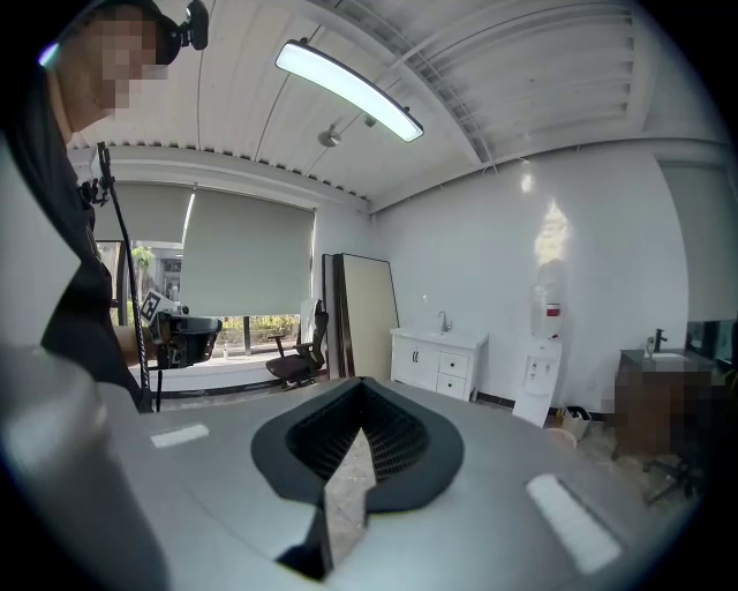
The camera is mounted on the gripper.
Pixel (262, 337) has a depth from the camera of seven feet.
Relative to the camera, pixel (258, 224) sits at a depth of seven feet.
Of pixel (356, 136) and pixel (227, 282), the more distant from the viewpoint is pixel (227, 282).
The estimated distance from pixel (356, 136) to pixel (421, 219) is five feet.
By my estimate, pixel (421, 219) is eight feet from the camera.
